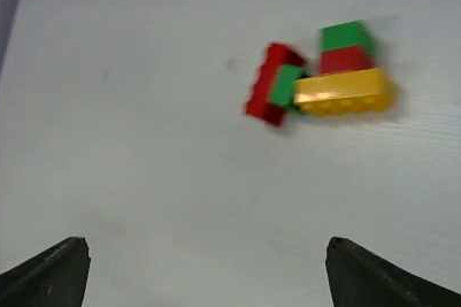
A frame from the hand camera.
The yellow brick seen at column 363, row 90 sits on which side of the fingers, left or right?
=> Right.
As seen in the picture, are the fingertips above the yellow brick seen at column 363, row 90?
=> No.
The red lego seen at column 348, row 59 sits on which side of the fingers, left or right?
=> Right.
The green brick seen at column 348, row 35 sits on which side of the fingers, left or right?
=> Right.
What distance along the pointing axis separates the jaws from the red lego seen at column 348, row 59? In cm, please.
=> 19.8 cm.
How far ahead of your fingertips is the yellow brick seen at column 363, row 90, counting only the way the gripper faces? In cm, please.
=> 17.1 cm.
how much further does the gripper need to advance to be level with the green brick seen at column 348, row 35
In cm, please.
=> 21.3 cm.
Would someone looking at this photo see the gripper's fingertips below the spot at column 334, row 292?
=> No.
